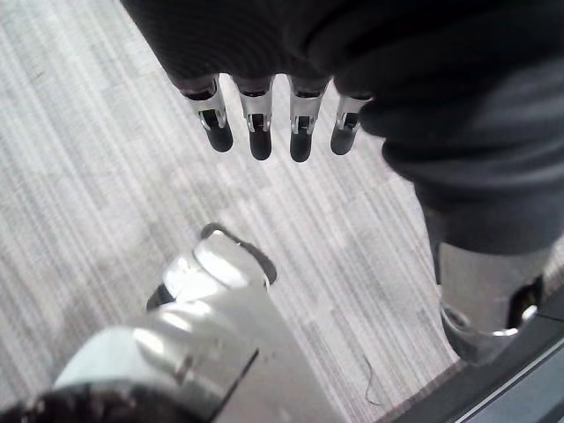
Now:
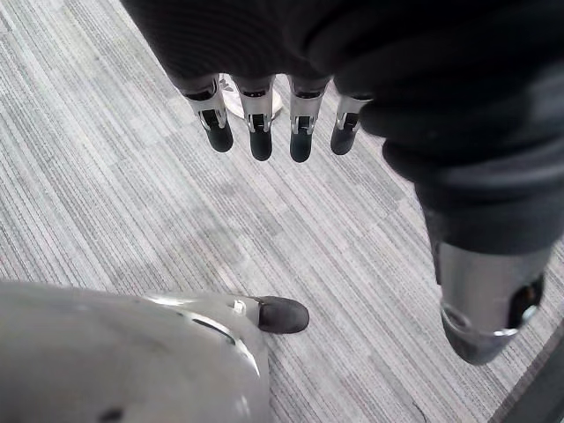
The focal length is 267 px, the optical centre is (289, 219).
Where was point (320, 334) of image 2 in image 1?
[290, 285]
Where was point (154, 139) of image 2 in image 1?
[149, 69]
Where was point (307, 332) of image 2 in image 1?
[279, 282]
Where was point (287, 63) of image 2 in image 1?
on the gripper
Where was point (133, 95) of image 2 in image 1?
hidden
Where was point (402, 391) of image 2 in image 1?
[355, 345]
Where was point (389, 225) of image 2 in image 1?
[376, 195]
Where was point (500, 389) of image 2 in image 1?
[445, 358]
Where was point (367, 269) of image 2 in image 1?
[345, 233]
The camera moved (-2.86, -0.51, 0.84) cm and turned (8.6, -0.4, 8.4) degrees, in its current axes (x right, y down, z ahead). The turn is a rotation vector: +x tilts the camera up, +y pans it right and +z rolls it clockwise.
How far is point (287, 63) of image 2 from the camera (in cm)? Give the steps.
In image 1: it moves with the camera, so can't triangulate
Depth by eye ≈ 8.2 cm
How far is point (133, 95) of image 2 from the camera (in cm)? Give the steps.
In image 1: hidden, so can't triangulate
Depth by eye ≈ 62.6 cm
